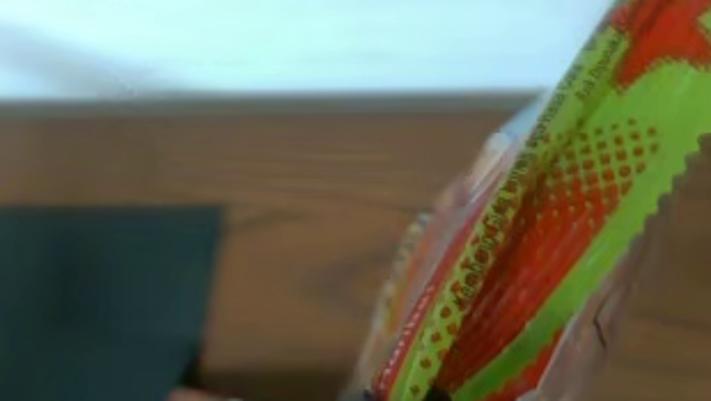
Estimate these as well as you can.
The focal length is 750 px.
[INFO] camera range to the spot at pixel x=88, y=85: 536 mm
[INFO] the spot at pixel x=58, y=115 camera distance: 531 mm
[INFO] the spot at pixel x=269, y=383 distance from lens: 403 mm
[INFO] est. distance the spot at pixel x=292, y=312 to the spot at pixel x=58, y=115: 244 mm
